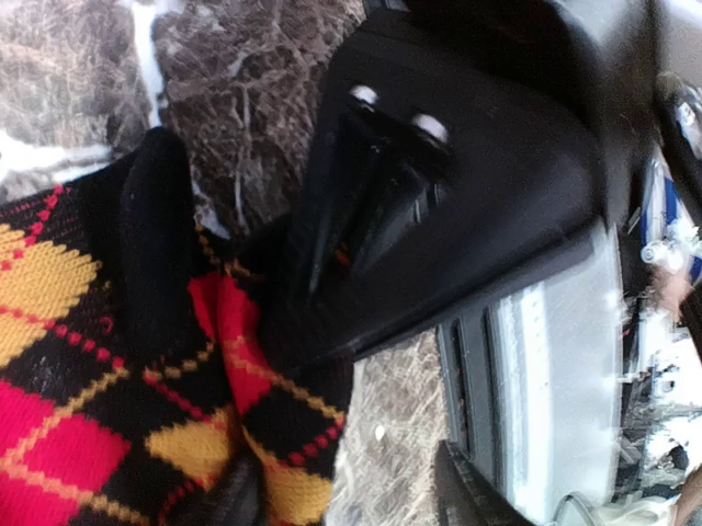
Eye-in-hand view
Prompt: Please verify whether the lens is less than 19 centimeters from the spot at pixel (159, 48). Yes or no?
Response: yes

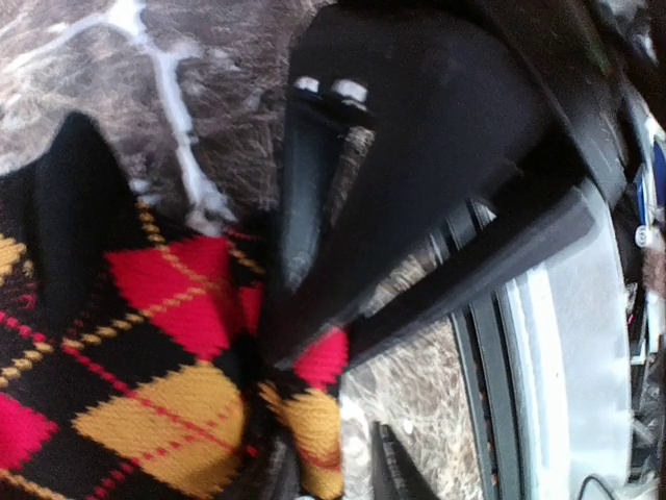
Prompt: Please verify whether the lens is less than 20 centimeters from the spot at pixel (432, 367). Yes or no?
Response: yes

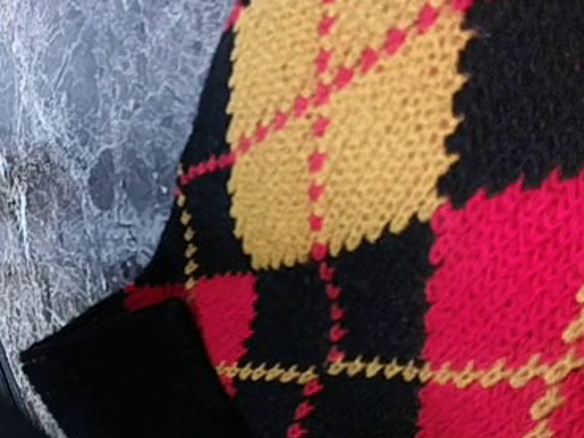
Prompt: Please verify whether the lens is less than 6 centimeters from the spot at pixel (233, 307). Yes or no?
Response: no

